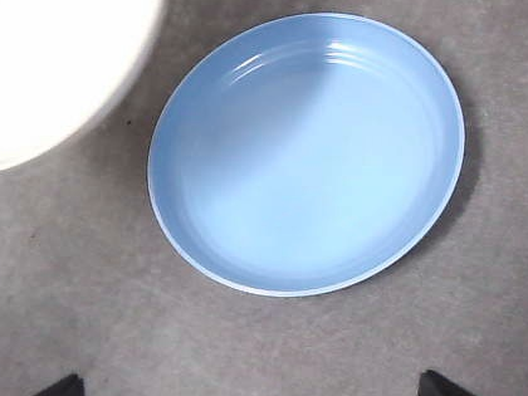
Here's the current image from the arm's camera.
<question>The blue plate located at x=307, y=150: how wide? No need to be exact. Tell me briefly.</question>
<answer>20 cm, roughly.</answer>
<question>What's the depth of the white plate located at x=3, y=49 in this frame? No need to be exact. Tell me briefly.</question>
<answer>It's about 35 cm away.</answer>
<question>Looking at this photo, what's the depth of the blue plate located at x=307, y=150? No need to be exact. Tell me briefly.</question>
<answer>The camera is 38 cm from the blue plate located at x=307, y=150.</answer>
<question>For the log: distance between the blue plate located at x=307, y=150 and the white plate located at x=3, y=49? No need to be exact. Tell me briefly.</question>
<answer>Around 20 cm.</answer>
